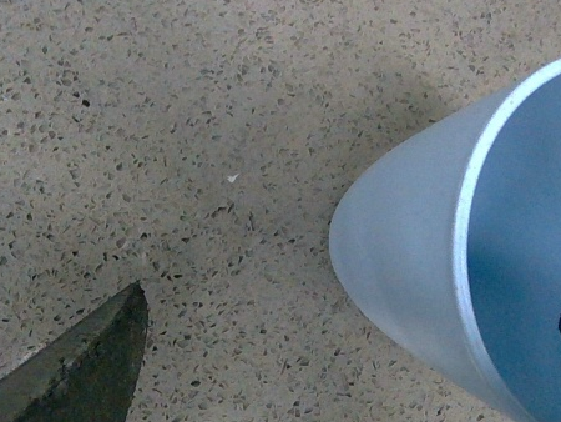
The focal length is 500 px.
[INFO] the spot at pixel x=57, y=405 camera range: 72 millimeters
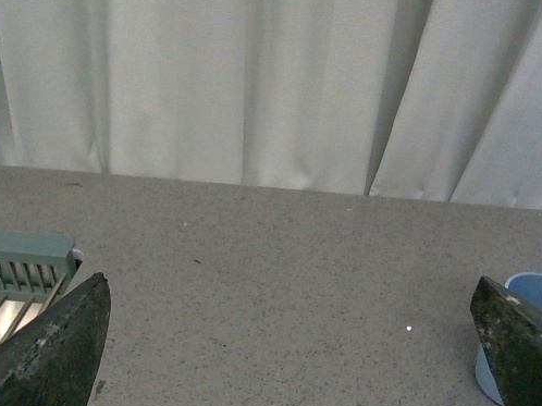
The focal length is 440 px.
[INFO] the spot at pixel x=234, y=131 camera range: 608 millimeters
